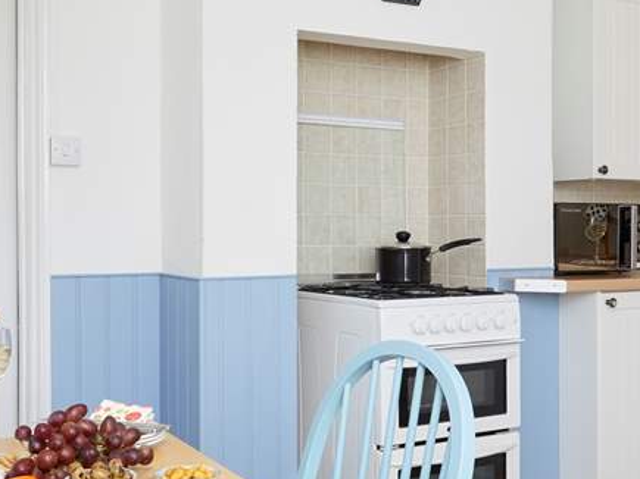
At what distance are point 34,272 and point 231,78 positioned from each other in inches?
34.6

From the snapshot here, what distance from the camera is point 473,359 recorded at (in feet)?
9.75

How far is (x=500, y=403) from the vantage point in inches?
119

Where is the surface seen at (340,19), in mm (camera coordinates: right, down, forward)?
(73, -734, 3177)

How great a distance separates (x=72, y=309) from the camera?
314cm

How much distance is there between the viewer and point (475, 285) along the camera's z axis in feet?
11.4

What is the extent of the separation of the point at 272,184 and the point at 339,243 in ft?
1.97

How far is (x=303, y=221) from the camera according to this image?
353 centimetres

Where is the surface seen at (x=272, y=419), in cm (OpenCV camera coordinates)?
(-15, 58, 307)

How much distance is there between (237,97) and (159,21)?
482mm

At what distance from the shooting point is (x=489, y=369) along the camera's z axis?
2995mm

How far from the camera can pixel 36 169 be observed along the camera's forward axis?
3071mm

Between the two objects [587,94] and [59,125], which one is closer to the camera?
[59,125]

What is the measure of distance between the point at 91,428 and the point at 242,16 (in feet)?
6.12

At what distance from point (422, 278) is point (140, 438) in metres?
1.90

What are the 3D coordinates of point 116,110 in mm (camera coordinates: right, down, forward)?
(-668, -427, 3206)

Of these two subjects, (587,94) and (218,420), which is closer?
(218,420)

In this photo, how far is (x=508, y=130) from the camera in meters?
3.48

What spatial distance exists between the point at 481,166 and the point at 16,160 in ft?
5.26

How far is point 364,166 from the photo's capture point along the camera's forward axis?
3639 mm
